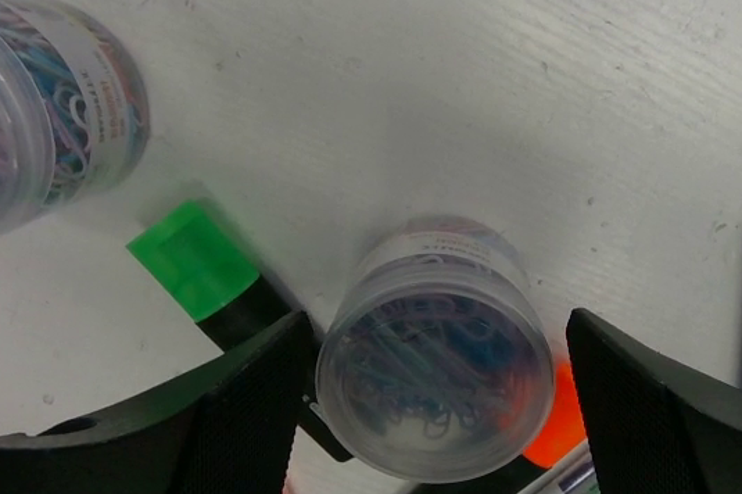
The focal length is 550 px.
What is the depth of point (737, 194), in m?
0.17
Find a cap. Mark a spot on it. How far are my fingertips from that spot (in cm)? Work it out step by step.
Where the fingertips would meet: at (440, 310), depth ≈ 14.9 cm
Cap: at (182, 250), depth ≈ 16.1 cm
Forward = object depth - fingertip depth = 16.1 - 14.9 = 1.2 cm
Right of the fingertips ≈ -7.6 cm
Down from the fingertips ≈ -1.6 cm
Distance = sqrt(forward^2 + right^2 + down^2) = sqrt(1.2^2 + (-7.6)^2 + (-1.6)^2) = 7.9 cm
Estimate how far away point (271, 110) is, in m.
0.16
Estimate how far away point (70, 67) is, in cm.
13.1
